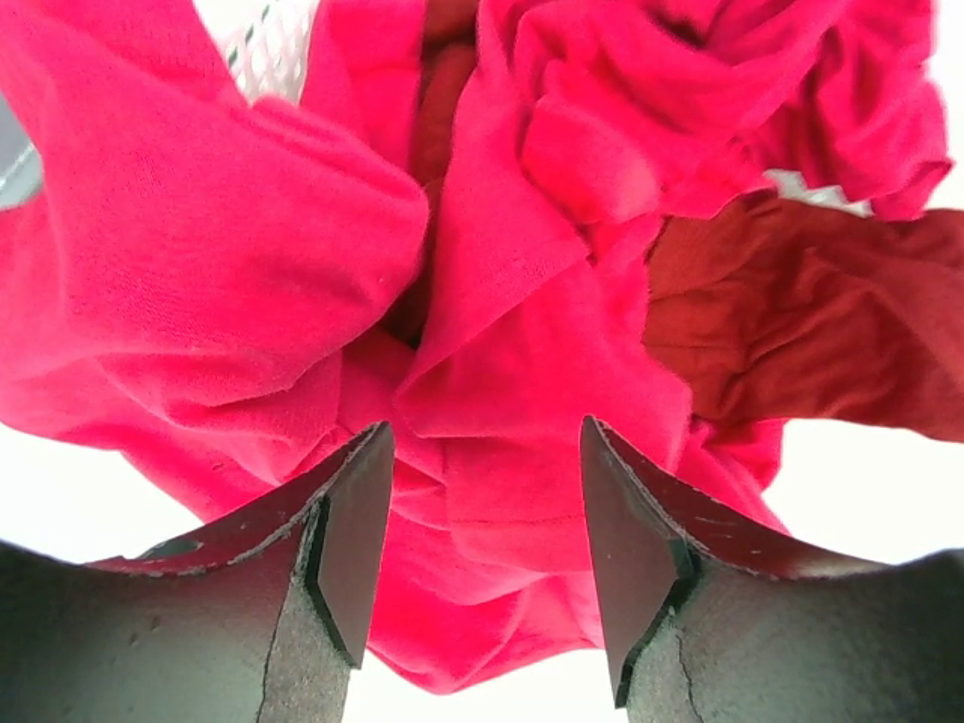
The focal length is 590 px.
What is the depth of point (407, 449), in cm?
17.5
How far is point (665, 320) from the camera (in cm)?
32.3
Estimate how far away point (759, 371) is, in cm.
32.0
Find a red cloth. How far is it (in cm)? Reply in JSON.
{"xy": [205, 264], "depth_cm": 14.1}
